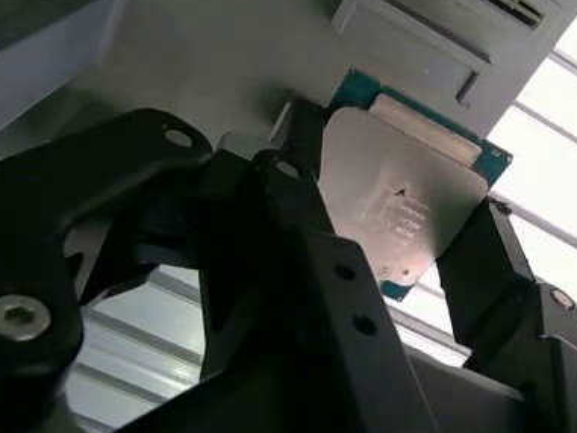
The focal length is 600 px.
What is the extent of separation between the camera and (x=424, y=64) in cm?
20.6

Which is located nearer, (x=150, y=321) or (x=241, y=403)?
(x=241, y=403)

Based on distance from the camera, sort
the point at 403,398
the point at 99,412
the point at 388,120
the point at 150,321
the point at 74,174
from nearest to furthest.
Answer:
the point at 403,398
the point at 74,174
the point at 388,120
the point at 150,321
the point at 99,412

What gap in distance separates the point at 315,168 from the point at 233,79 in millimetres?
118

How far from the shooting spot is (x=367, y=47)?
206 mm

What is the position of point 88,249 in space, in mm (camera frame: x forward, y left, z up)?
(91, 29, -5)

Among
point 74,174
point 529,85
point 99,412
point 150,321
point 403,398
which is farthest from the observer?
point 99,412

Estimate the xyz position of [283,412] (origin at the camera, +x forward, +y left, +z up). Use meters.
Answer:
(0.072, 0.000, -0.023)

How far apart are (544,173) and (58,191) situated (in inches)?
8.11

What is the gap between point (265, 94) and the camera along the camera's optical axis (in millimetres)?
228

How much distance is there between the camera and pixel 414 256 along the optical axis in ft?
0.492

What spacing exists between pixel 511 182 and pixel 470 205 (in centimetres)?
11.3

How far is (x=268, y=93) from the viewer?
22.8cm

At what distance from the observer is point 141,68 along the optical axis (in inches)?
9.06

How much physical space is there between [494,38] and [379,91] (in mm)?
96

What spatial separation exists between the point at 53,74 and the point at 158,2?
0.161ft

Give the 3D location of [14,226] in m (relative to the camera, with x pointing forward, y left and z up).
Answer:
(0.076, 0.033, -0.001)

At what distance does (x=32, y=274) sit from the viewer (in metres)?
0.071

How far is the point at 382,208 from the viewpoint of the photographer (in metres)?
0.143

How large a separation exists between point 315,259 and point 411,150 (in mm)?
59

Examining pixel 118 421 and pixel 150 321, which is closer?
pixel 150 321

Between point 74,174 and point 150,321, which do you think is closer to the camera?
point 74,174

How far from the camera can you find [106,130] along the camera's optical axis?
10.1cm
